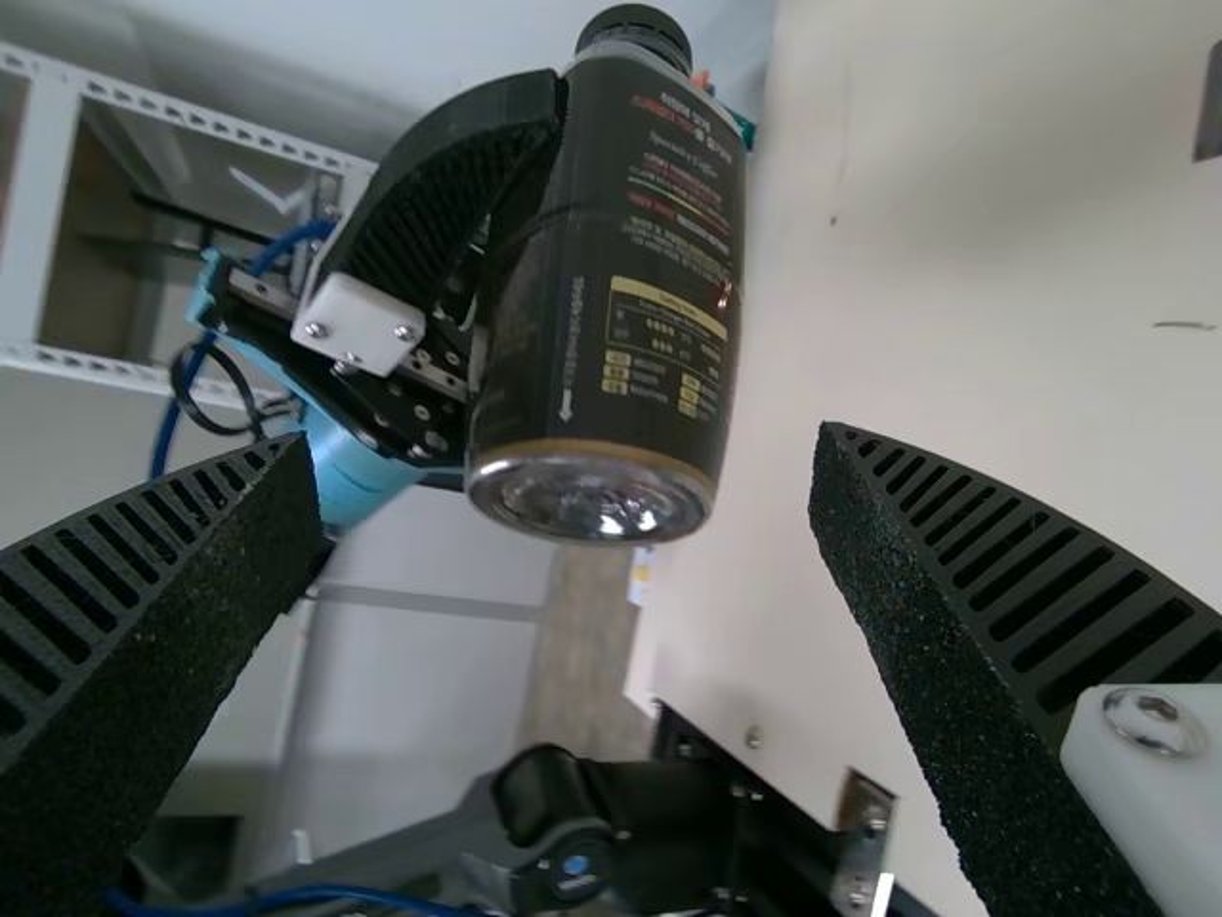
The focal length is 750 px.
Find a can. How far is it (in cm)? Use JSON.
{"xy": [613, 268], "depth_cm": 17.8}
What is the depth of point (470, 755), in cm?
273.9
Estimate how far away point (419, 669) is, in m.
2.649
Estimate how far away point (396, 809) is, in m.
2.629
